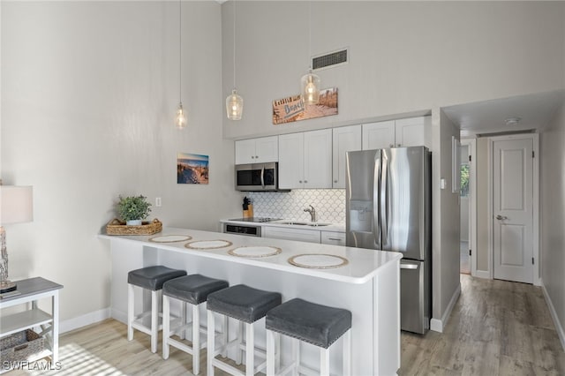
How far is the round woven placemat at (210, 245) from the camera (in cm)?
262.3
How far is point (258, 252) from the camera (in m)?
2.349
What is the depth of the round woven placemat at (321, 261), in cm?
204.9
